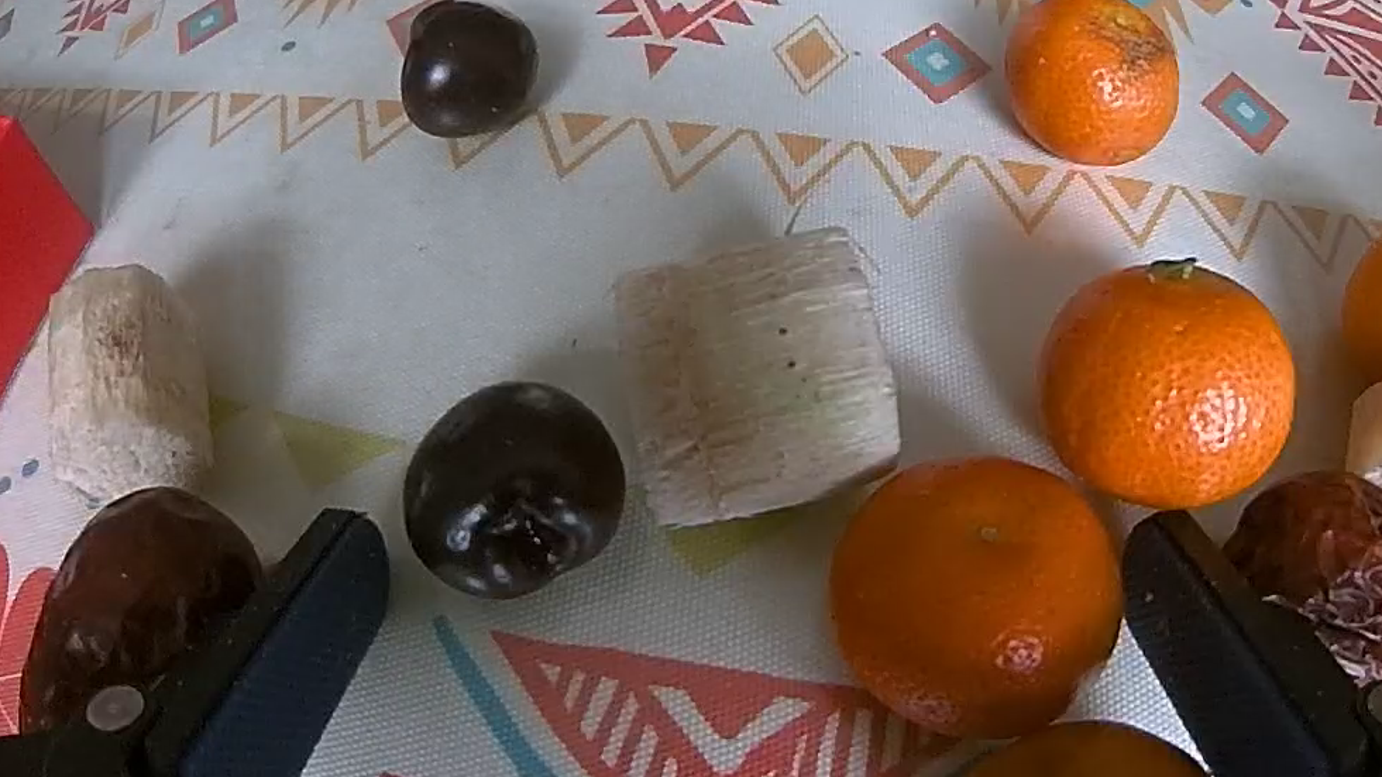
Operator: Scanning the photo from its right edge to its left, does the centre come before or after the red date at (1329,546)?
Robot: after
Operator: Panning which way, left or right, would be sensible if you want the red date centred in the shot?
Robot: right
